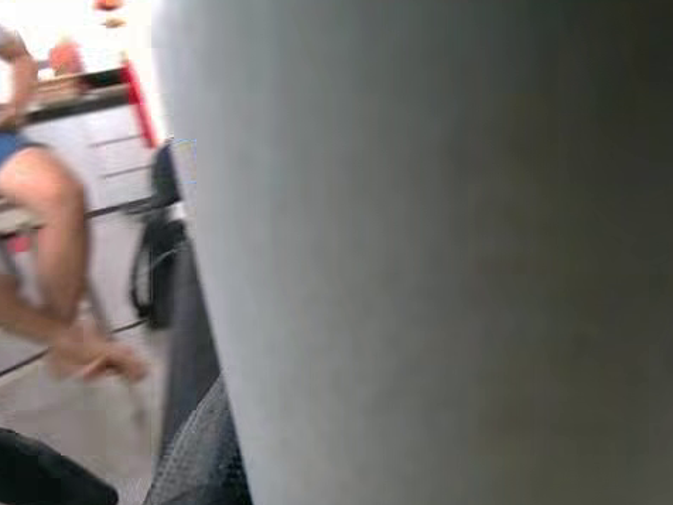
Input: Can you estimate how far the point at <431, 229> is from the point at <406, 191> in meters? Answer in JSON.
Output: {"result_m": 0.004}
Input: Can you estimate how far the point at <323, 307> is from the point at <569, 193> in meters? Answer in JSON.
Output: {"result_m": 0.022}
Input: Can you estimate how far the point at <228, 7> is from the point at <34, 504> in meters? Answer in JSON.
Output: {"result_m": 0.231}
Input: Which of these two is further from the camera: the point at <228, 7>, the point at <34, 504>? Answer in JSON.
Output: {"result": "point at <34, 504>"}
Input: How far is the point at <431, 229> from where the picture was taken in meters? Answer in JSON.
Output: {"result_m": 0.044}
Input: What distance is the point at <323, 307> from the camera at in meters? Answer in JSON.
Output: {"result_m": 0.050}
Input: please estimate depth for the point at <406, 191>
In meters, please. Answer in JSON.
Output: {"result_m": 0.043}
